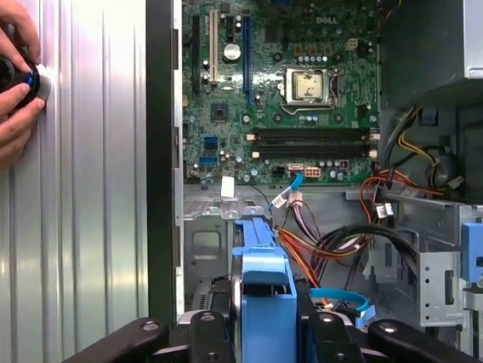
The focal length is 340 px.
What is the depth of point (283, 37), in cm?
41.6
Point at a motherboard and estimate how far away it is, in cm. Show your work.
Position in the image: (281, 73)
Opposite edges: (280, 0), (280, 182)
Span in the image = 182 - 0 = 182 px
Physical span: about 22.6 cm
Distance from the camera = focal length * physical span / span in the image = 340 * 22.6 / 182 = 42.2 cm
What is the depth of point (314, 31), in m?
0.417
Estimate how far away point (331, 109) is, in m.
0.417
